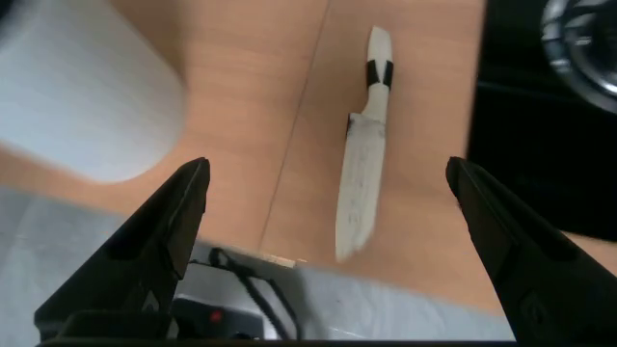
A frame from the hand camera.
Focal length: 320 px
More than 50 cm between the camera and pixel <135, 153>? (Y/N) N
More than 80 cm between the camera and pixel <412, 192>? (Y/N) N
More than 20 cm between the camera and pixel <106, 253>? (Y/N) N
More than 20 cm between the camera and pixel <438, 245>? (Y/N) Y
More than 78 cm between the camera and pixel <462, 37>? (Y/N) N
